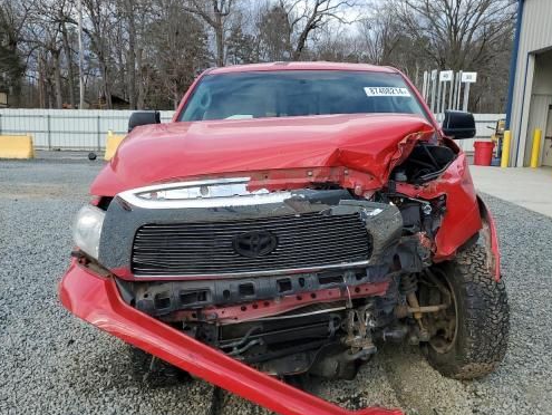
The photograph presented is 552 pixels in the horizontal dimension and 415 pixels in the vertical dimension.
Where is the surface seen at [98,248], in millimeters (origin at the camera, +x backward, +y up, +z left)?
(-2060, -168, 733)

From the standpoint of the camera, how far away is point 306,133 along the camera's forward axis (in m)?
2.26

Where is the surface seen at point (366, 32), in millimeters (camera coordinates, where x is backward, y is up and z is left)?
(-44723, 15624, -8090)

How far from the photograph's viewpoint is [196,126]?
2.66 metres

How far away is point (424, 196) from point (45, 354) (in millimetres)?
2499

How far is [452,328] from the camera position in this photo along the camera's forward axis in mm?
2742

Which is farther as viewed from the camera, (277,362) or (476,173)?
(476,173)

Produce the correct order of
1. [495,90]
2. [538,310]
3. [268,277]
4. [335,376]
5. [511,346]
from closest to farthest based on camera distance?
[268,277]
[335,376]
[511,346]
[538,310]
[495,90]

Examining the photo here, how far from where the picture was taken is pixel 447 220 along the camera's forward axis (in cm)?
237

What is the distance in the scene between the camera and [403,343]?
3.23m

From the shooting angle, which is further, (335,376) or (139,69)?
(139,69)

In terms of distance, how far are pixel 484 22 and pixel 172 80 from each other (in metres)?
26.3

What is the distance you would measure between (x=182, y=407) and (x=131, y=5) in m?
37.2

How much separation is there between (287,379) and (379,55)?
46504 mm

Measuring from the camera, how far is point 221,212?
1.97 meters

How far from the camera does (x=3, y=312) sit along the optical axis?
3.76 meters

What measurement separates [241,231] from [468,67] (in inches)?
1831

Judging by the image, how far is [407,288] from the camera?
2454mm

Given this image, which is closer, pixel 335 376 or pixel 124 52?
pixel 335 376

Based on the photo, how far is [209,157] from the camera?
2.09m

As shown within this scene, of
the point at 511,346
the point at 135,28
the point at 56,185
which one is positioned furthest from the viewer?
the point at 135,28

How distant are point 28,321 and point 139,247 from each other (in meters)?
2.14

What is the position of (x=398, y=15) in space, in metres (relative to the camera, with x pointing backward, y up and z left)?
(-42.66, 16.43, -10.48)
